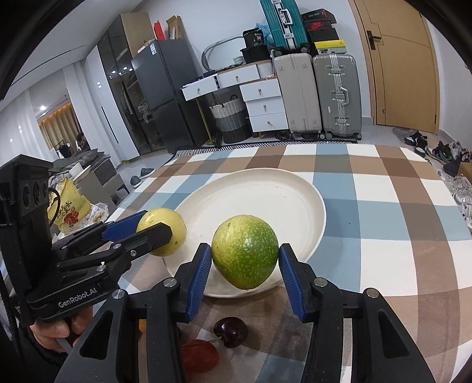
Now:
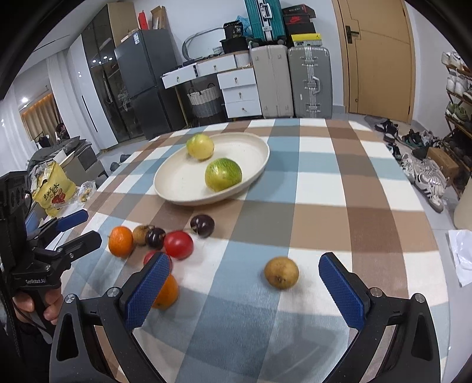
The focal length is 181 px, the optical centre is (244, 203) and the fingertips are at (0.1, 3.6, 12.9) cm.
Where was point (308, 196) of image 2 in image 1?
[375, 280]
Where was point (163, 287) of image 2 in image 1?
out of view
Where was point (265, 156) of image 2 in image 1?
[317, 213]
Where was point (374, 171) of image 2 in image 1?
[443, 231]
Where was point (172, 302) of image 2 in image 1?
out of view
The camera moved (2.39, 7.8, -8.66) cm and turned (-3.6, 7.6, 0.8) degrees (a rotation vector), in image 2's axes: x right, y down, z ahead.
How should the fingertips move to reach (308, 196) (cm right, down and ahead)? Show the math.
Match in image 1: (375, 280)
Lens distortion: too large to triangulate
Estimated depth ≈ 24.0 cm
Right of the camera ≈ 8.8 cm
Down from the camera ≈ -1.0 cm
From the fingertips = (right, down, depth) - fingertips = (8.8, -1.0, 24.0) - (0.1, 3.6, 12.9) = (8.7, -4.6, 11.1) cm
Between the fingers? no
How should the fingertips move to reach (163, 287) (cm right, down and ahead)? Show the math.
Match in image 1: out of view, so can't triangulate
Estimated depth ≈ 14.5 cm
Right of the camera ≈ -7.6 cm
Down from the camera ≈ 7.8 cm
From the fingertips = (right, down, depth) - fingertips = (-7.6, 7.8, 14.5) - (0.1, 3.6, 12.9) = (-7.7, 4.2, 1.6) cm
Between the fingers? no
